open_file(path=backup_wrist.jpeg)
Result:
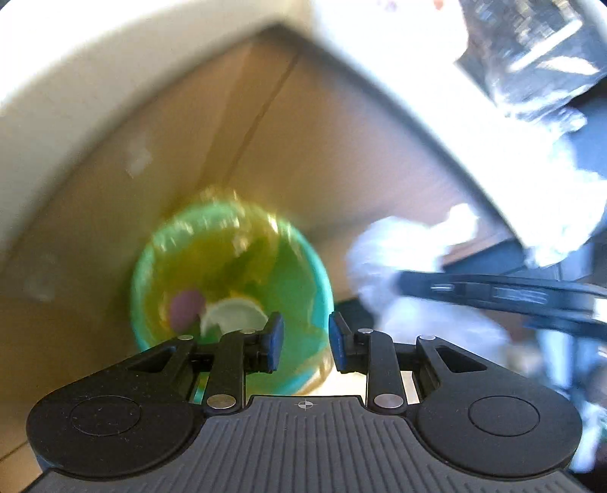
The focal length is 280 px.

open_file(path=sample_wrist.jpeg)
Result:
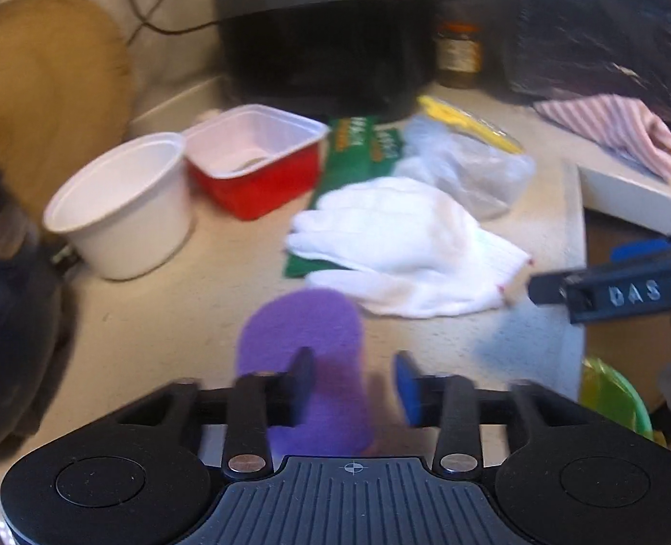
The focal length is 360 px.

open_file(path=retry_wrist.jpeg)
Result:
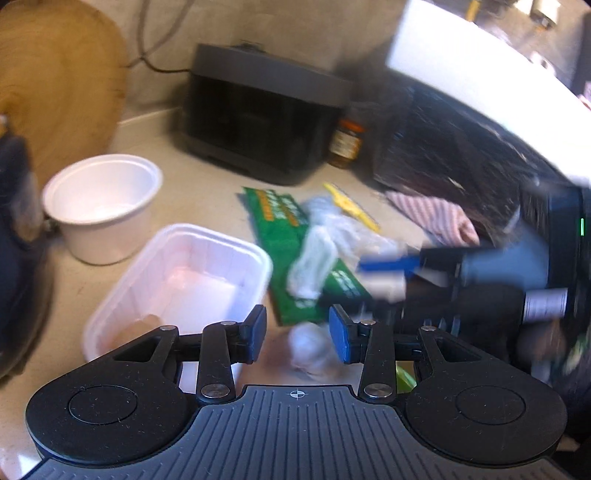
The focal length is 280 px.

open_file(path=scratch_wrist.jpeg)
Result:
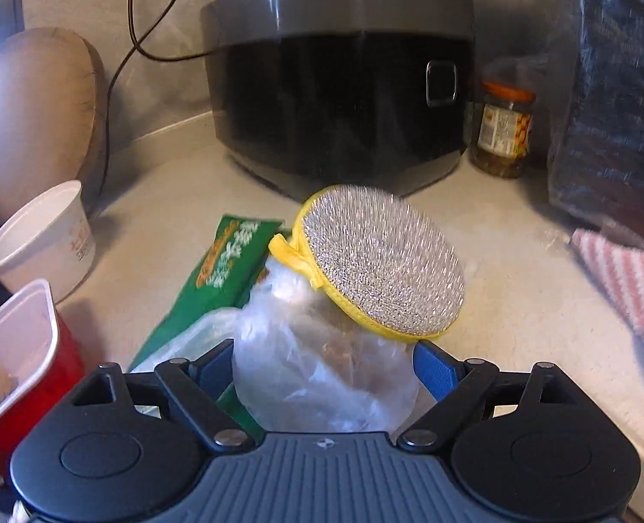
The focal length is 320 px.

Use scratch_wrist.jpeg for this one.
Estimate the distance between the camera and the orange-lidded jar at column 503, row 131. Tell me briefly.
Roughly 0.313 meters from the viewpoint.
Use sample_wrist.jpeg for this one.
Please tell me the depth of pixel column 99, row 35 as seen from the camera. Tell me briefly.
Depth: 0.281 meters.
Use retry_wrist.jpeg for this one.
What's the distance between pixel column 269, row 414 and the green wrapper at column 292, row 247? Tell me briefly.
About 0.295 meters, straight-line.
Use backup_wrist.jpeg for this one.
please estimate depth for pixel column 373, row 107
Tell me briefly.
I'd estimate 0.270 meters.
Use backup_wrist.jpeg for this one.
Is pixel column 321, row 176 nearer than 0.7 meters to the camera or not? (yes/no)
Yes.
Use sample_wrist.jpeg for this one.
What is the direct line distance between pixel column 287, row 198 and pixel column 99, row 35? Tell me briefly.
Around 0.312 meters, point to point.
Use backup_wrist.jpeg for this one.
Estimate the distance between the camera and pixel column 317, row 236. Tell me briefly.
Depth: 0.479 meters.
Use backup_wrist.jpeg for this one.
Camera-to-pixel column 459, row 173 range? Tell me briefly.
About 0.293 meters from the camera.
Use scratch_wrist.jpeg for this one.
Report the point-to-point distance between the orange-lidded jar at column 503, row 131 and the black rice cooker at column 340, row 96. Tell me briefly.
About 0.213 meters apart.
